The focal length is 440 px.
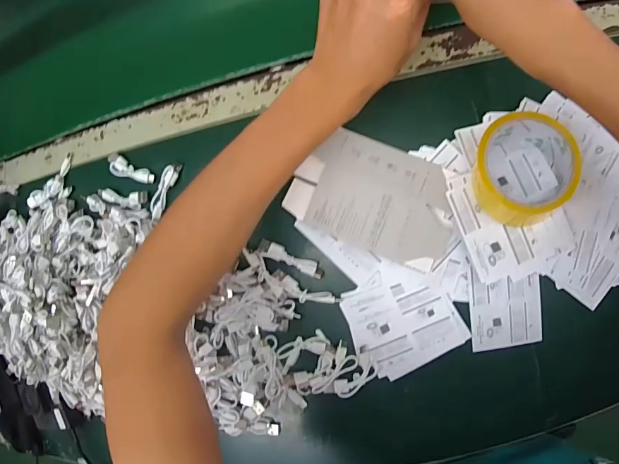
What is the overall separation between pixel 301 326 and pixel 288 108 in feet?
0.699

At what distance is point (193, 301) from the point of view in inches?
11.90

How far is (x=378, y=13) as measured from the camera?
11.27 inches

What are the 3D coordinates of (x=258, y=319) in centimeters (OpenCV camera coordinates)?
(-5.1, 8.7, 42.0)

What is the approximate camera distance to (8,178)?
521 mm

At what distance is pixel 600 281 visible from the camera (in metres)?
0.355

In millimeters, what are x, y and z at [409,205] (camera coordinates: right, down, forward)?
(93, -24, 395)

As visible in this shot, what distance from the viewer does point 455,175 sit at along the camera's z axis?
1.272ft

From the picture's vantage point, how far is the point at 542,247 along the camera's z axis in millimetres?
358

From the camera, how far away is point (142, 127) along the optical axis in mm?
473

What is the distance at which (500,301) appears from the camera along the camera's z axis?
38.7cm

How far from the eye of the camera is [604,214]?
1.141ft

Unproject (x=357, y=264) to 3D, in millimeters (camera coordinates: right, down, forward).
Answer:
(45, 31, 415)

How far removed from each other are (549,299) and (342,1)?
334mm
